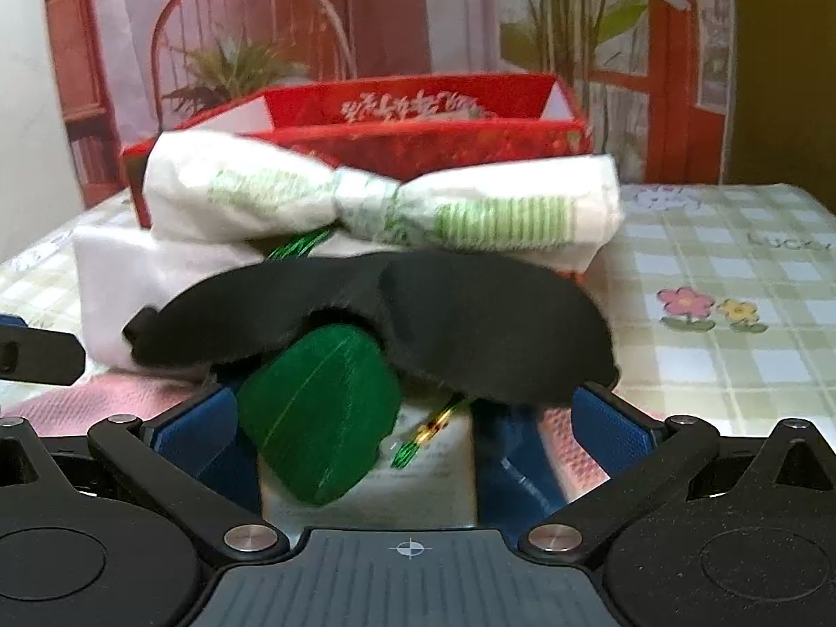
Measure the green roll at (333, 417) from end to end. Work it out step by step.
Real size ≈ 5.2 cm
Endpoints: (285, 349), (371, 470)
Apparent size = √((371 - 285)² + (470 - 349)²) = 148 px
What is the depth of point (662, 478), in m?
0.067
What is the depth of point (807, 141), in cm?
51.0
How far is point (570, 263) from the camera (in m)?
0.250
